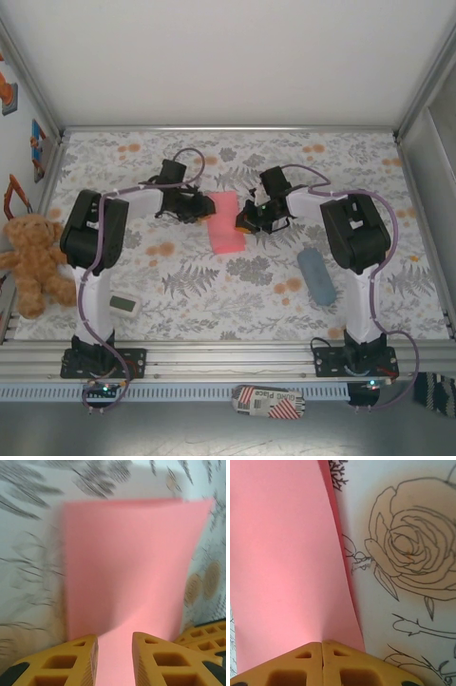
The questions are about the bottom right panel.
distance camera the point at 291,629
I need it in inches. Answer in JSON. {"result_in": 4.1}
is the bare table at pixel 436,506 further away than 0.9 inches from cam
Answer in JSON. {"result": true}
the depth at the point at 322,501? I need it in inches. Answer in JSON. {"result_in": 2.5}
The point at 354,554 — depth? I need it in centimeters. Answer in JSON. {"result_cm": 6.7}
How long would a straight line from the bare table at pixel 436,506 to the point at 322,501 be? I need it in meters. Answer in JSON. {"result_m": 0.028}
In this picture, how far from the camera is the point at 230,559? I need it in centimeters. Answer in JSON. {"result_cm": 11.9}
